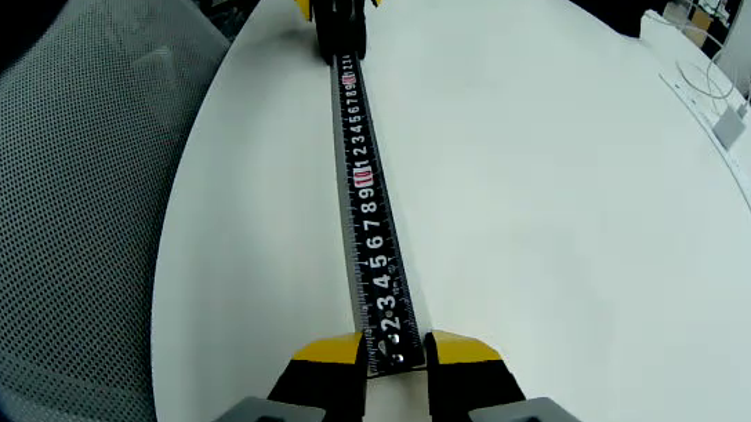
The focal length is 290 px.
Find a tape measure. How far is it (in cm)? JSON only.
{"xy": [378, 282], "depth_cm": 13.3}
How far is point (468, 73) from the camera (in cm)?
23.3
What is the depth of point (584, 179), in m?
0.17
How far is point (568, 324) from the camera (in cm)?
12.1
